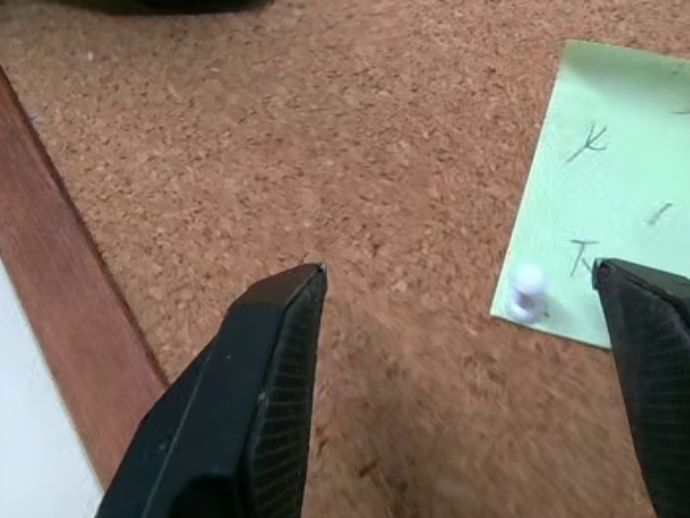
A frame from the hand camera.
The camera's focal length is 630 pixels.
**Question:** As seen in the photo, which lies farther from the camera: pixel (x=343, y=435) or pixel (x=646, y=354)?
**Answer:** pixel (x=343, y=435)

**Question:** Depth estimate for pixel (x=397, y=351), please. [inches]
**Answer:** 4.9

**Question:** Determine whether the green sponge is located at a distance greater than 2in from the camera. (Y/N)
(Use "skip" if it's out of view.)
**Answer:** skip

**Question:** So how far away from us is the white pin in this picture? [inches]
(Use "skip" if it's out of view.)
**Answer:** 4.5

